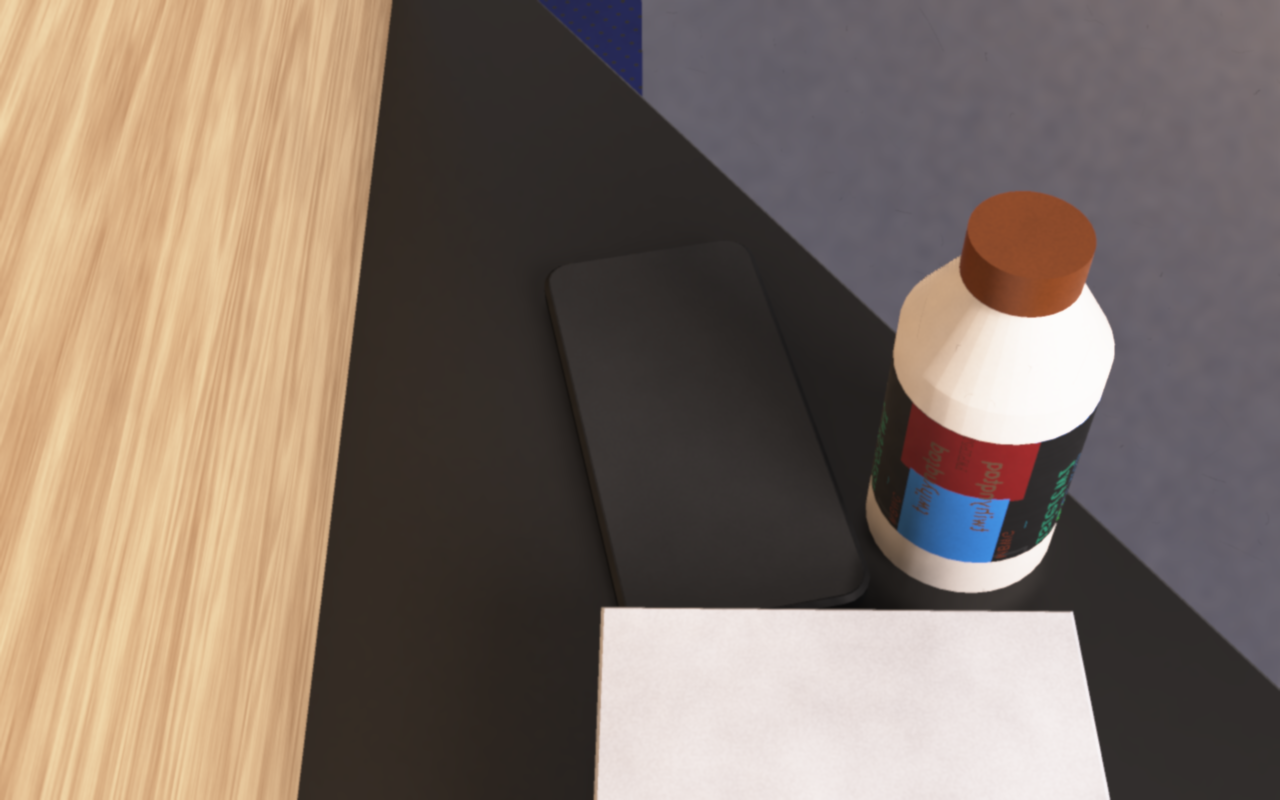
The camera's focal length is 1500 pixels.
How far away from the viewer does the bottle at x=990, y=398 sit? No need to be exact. The distance between the lens and the bottle at x=990, y=398 is 36 cm.
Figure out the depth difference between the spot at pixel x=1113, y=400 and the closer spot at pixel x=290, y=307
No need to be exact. The depth gap between the spot at pixel x=290, y=307 and the farther spot at pixel x=1113, y=400 is 46 cm.
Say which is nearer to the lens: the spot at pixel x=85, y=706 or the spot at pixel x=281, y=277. Comparing how far the spot at pixel x=85, y=706 and the spot at pixel x=281, y=277 are from the camera, the nearer is the spot at pixel x=85, y=706.
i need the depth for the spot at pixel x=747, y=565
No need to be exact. The depth of the spot at pixel x=747, y=565 is 42 cm.
